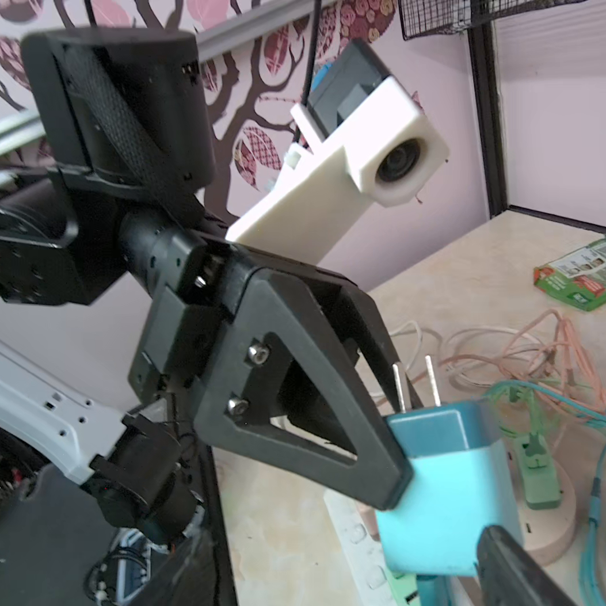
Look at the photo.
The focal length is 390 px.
For a person standing where the camera is and facing the same way, which hand, left or right, is nearer to the round pink socket near <551, 533>? Answer: Right.
Which way would a fan aimed from the round pink socket near <551, 533> at the plug near <448, 507> push the air, left or right as seen by the camera? Answer: Left.
If the plug near <448, 507> gets towed away from the middle of the image, which side goes last, right or left? Answer: Left.
If the plug near <448, 507> and the round pink socket near <551, 533> were slid sideways until both sat on one line of sight from the camera, which would block the view of the other, the round pink socket near <551, 533> or the plug near <448, 507>? Answer: The plug.
